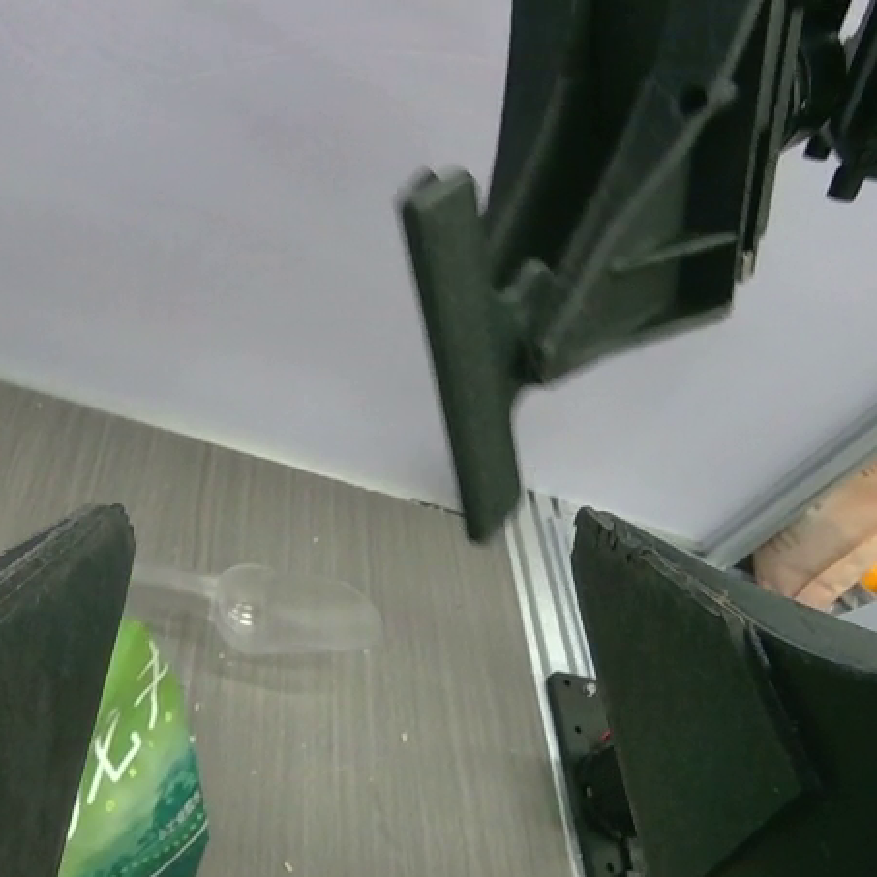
### What left-right shift would put the TCP in line with the green bag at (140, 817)?
A. right: 8.6 centimetres B. left: 8.6 centimetres
B. left: 8.6 centimetres

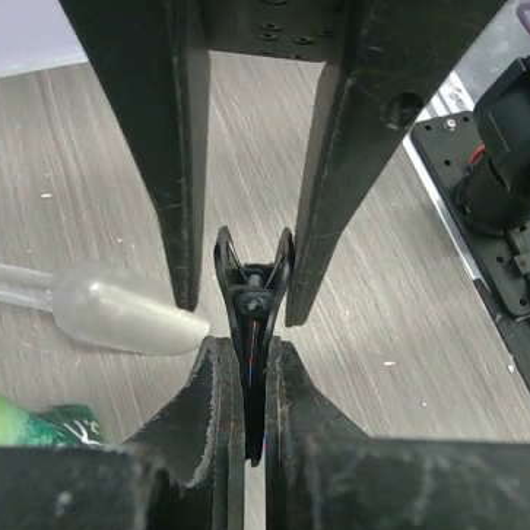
### What left-right shift would put the TCP in line with the black plastic clip (centimeters)?
right: 0.1 centimetres

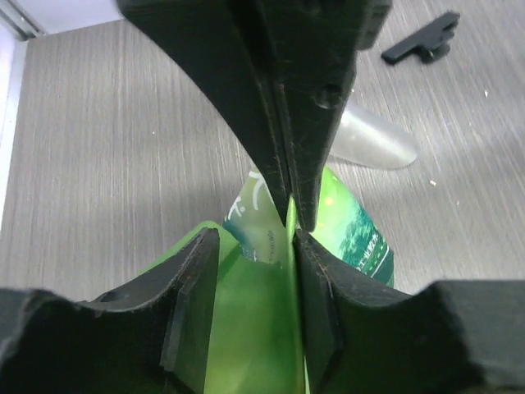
### What left-right shift would put the TCP in line with the black plastic clip?
A. left: 19.2 centimetres B. right: 19.2 centimetres
B. right: 19.2 centimetres

